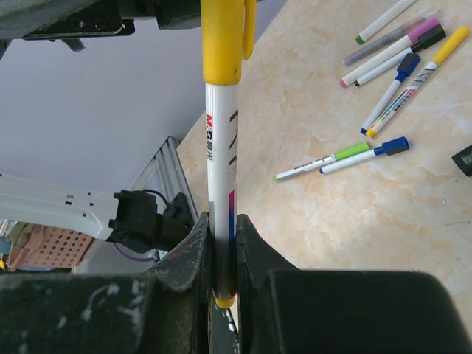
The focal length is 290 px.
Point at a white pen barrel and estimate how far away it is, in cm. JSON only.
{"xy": [363, 156], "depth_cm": 33.5}
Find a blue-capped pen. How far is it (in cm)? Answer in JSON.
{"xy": [407, 66], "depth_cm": 32.8}
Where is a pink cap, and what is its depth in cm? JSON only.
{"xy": [433, 21], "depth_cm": 32.5}
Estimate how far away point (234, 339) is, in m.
0.39
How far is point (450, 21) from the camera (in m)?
0.32
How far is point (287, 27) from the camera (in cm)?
54.2
